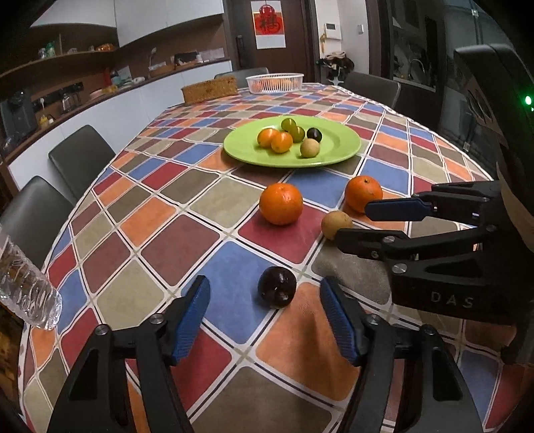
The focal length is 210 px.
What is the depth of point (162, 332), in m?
0.072
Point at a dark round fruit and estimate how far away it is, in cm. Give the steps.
Position in the image: (277, 284)
Edges: (270, 307), (283, 267)
Apparent span = √((283 - 270)² + (307 - 267)²) = 42 px
Physical span ≈ 2.7 cm
Depth = focal length · physical span / apparent span = 210 · 2.7 / 42 = 13.5 cm
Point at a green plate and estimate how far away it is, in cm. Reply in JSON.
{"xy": [340, 143], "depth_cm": 28.4}
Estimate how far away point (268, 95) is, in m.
0.683
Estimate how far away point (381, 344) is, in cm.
5.9
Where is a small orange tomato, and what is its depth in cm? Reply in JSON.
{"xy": [266, 136], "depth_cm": 28.4}
